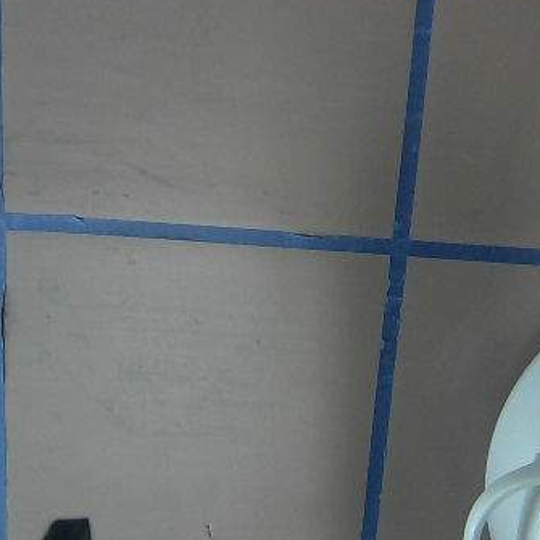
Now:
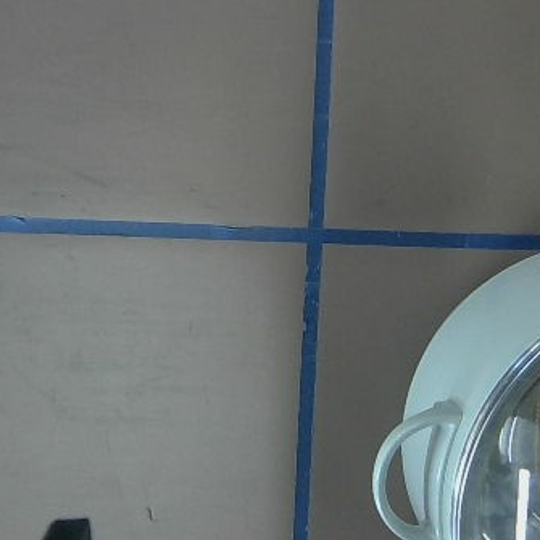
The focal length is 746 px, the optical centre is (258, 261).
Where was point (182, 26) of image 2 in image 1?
[263, 11]
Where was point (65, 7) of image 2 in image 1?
out of view
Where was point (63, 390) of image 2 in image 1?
[121, 400]
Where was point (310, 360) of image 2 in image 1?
[386, 381]
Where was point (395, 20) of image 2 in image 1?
[505, 8]
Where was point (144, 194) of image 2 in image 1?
[213, 196]
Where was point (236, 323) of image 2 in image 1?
[308, 338]
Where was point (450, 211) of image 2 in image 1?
out of view
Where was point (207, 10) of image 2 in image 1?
out of view
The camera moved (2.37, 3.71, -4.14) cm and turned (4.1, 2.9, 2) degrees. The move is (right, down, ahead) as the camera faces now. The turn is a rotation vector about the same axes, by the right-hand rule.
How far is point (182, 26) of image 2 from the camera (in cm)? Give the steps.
Same point in image 1: (263, 11)
Lens distortion: small
Without the rotation = (263, 11) rotated by (-4.1, -2.9, -2) degrees = (218, 69)
Disparity in y = 69 − 26 = 43 px
Pixels from centre = 69 − 261 = -192 px
Depth = (focal length × move down − pixels from centre × move ahead) / disparity = (746 × 3.71 − (-192) × (-4.14)) / 43 = (2767.66 − 794.88) / 43 = 1972.78 / 43 = 45.9 cm
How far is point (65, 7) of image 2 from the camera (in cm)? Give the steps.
Same point in image 1: out of view, so can't triangulate
Estimated depth ≈ 45.8 cm
